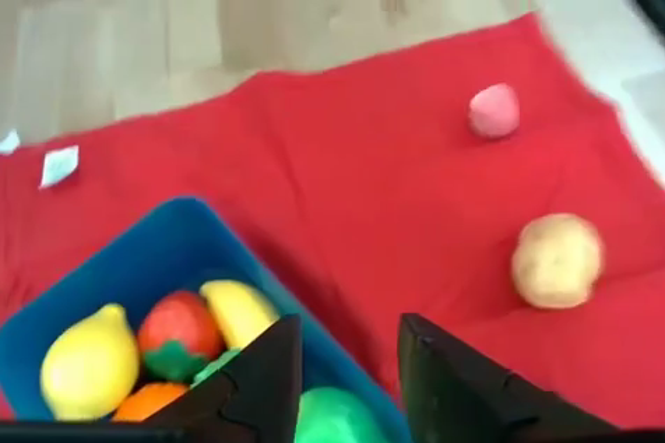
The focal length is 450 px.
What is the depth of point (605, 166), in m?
0.29
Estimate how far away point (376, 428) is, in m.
0.20
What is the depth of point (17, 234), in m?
0.32
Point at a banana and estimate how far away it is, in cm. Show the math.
Pixel: (243, 313)
Endpoints: (215, 319), (261, 296)
Apparent span = sqrt((261 - 215)**2 + (319 - 296)**2) = 51 px
Physical span ~ 2.8 cm
Distance from the camera = focal length * physical span / apparent span = 450 * 2.8 / 51 = 24.7 cm
